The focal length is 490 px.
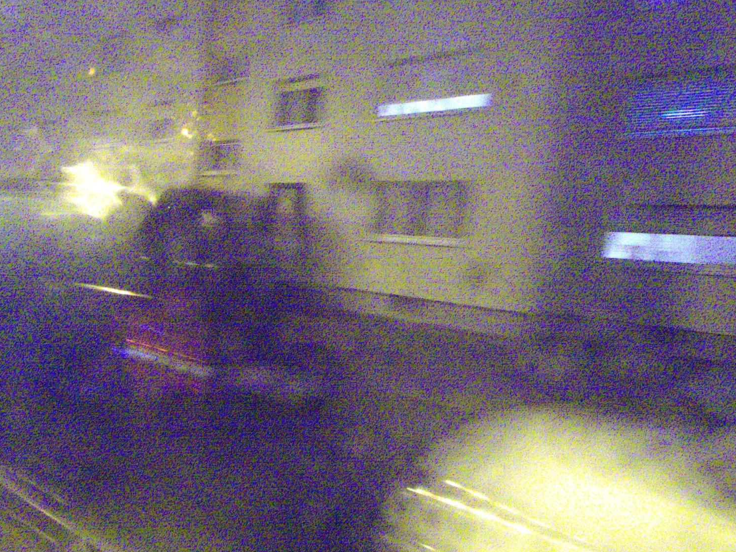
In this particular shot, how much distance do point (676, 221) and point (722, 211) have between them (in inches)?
31.5

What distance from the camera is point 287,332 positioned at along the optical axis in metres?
2.99

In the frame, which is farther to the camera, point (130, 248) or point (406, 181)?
point (406, 181)

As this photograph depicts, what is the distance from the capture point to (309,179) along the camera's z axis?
12.8 m

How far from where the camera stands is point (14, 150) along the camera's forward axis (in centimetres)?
2375

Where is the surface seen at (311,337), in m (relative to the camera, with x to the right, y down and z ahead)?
(-0.39, 0.41, 3.33)

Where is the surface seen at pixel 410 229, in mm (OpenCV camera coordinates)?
(998, -1054, 11752)

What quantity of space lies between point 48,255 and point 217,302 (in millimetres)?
1172

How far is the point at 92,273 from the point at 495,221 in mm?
8615

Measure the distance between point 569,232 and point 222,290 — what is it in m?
10.9

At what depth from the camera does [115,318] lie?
237 centimetres

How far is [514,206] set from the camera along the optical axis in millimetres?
9921

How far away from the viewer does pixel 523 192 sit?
9855 mm

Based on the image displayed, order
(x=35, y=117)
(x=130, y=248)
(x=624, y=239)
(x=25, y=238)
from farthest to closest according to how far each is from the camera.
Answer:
(x=35, y=117) → (x=624, y=239) → (x=25, y=238) → (x=130, y=248)

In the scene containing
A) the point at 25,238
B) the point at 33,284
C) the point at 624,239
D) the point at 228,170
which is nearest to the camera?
the point at 33,284

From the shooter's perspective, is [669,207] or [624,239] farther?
[624,239]

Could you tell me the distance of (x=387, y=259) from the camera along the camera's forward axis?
11462 millimetres

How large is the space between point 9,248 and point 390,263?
28.8 feet

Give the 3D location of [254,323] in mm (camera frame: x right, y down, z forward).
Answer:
(-632, 254, 2672)

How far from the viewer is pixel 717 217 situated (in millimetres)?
10419

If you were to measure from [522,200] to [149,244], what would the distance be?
8619mm

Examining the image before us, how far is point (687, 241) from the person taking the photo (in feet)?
36.0

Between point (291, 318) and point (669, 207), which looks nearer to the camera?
point (291, 318)
